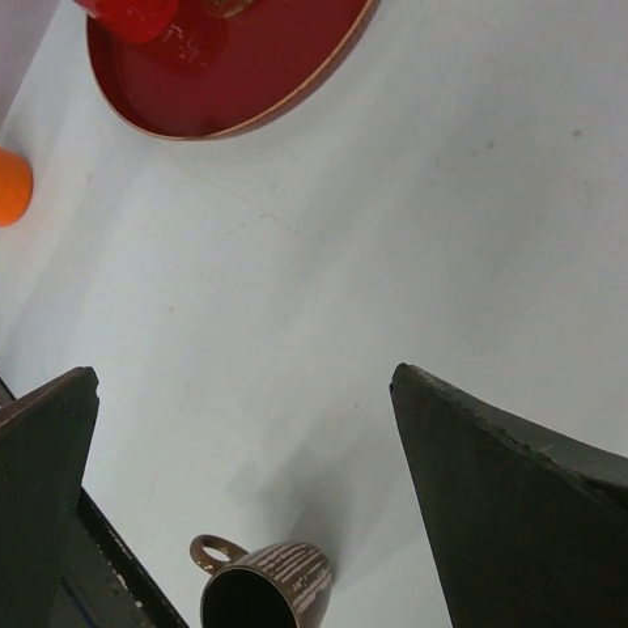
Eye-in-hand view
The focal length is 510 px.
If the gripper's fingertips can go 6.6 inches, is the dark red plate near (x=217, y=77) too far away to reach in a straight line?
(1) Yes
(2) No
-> 1
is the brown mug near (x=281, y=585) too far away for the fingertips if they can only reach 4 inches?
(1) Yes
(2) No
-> 1
